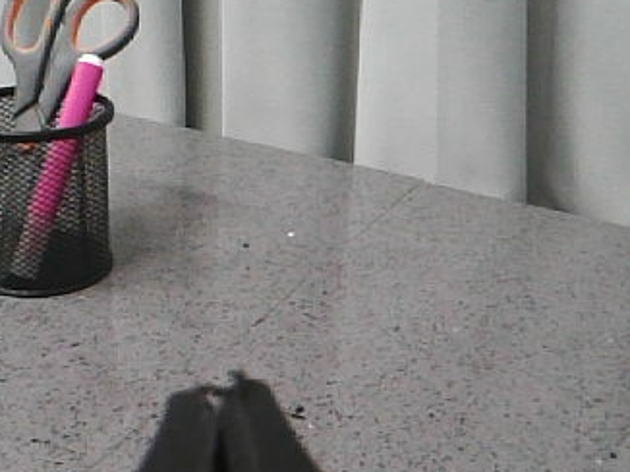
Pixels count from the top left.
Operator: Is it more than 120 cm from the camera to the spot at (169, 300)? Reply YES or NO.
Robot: NO
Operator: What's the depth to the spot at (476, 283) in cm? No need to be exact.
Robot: 56
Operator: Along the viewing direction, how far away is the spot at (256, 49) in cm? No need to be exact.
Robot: 73
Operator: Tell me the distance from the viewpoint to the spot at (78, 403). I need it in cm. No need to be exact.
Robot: 43
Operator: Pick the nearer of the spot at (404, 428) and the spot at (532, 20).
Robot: spot at (404, 428)
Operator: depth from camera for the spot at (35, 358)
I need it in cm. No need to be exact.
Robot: 46
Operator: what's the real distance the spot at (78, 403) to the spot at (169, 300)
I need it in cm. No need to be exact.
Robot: 10
